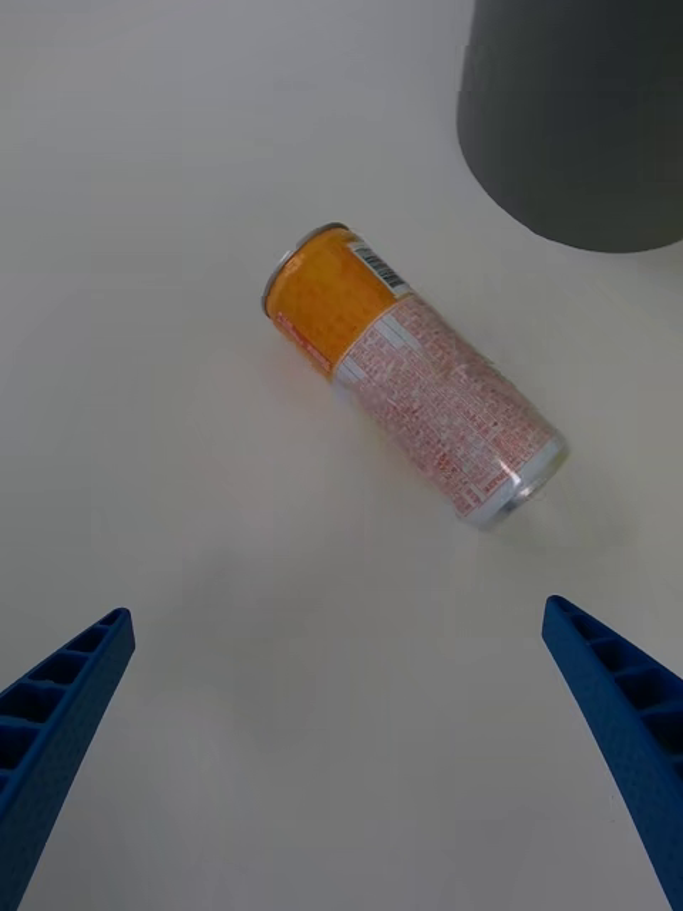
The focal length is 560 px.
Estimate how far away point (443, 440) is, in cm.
20.9
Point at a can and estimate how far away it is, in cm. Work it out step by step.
Location: (345, 308)
Edge pixels: (292, 250), (529, 495)
Span in the image = √((529 − 292)² + (495 − 250)²) = 341 px
Actual span ≈ 13.1 cm
Distance from the camera = focal length × actual span / span in the image = 560 × 13.1 / 341 = 21.5 cm
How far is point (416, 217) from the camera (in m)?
0.290
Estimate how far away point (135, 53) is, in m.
0.312
